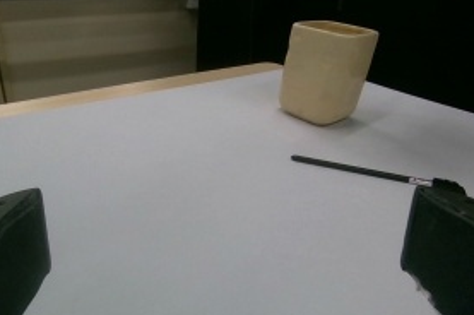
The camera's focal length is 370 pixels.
### Set the gripper width for the cup at (327,71): how wide is it?
a: 8in
b: 4in
b

### Estimate the camera's range to the thin black brush at (365,170).
a: 15in
b: 28in
c: 53in
a

